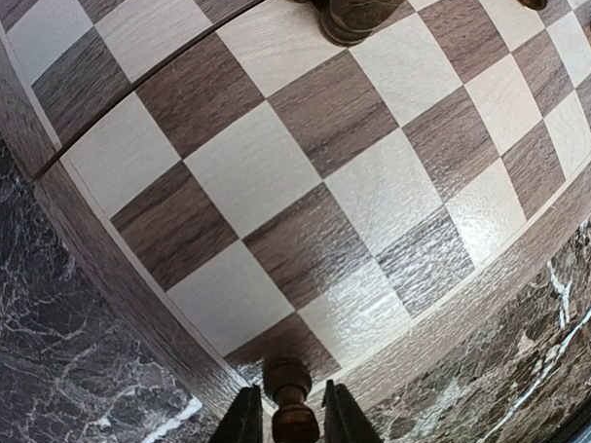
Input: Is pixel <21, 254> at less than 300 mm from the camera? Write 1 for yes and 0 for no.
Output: 1
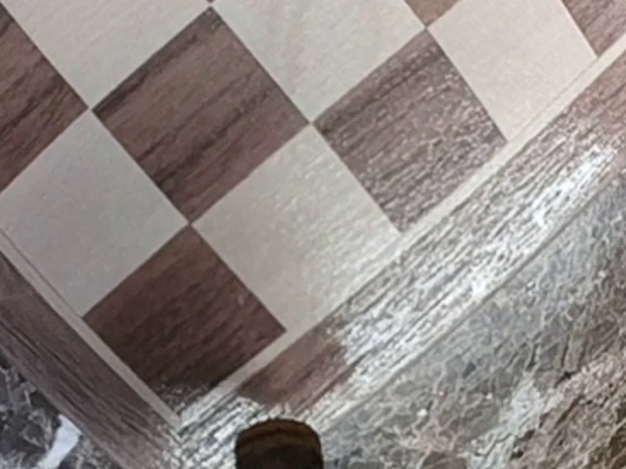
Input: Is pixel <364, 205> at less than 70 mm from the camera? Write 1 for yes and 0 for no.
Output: 0
